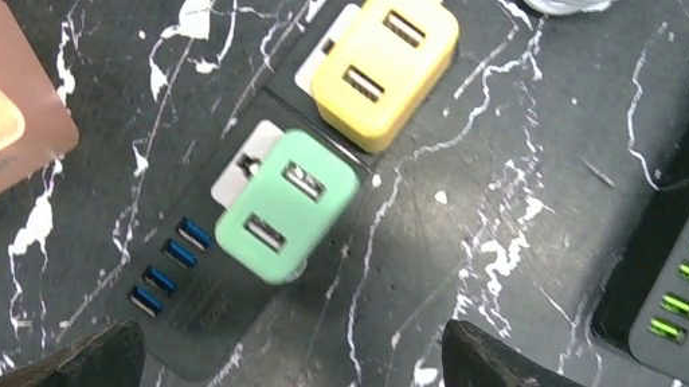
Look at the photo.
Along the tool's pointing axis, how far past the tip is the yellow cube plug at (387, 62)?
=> 5.9 centimetres
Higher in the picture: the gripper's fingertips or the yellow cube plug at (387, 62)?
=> the yellow cube plug at (387, 62)
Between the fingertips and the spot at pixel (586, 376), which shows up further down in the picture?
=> the spot at pixel (586, 376)
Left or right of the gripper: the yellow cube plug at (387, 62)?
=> right
